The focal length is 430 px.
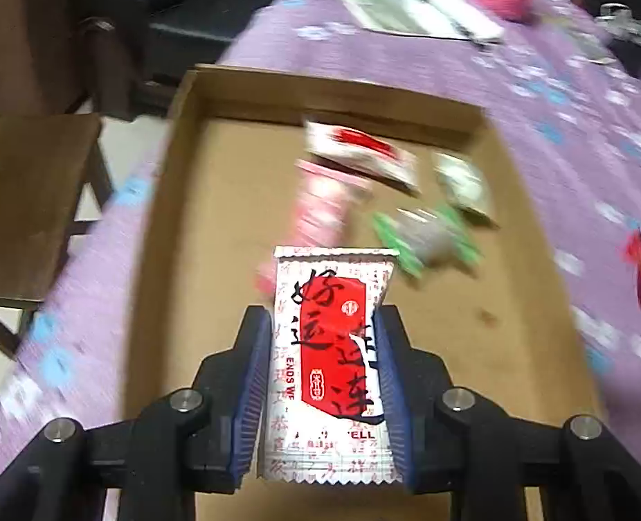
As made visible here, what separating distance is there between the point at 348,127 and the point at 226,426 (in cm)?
23.0

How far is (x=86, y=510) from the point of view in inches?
2.37

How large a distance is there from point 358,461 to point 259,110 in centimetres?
21.7

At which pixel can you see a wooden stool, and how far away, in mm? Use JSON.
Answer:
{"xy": [8, 205], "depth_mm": 508}

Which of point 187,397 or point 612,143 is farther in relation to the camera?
point 612,143

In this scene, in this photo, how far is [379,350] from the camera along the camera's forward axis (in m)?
0.108

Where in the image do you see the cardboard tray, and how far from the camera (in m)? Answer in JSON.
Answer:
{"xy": [187, 227], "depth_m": 0.212}

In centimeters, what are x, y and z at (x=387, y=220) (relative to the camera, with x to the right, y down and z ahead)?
(3.7, -2.2, 23.2)

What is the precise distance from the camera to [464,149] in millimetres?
287

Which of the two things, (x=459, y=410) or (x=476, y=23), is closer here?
(x=459, y=410)

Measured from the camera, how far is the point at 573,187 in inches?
11.85

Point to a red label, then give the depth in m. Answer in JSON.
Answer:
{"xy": [329, 359], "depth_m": 0.110}

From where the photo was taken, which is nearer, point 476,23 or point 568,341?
point 568,341

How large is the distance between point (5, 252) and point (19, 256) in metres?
0.026

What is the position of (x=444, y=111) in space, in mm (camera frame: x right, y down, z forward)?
(84, -99, 267)

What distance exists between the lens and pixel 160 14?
3.152 ft

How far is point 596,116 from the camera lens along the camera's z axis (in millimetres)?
369

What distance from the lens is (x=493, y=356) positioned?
0.211 metres

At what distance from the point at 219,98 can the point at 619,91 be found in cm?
49.3

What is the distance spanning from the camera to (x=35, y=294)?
45.5cm

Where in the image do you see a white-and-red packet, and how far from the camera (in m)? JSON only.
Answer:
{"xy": [360, 150], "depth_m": 0.243}
